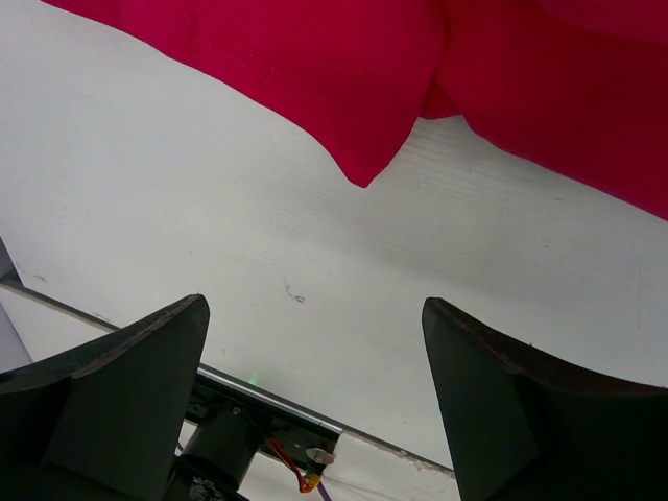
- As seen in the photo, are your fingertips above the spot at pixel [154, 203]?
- no
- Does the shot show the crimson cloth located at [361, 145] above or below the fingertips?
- above
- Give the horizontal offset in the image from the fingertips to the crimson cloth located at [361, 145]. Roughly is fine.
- right: 2 cm
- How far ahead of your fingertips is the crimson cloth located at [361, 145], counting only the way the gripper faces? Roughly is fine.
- 8 cm
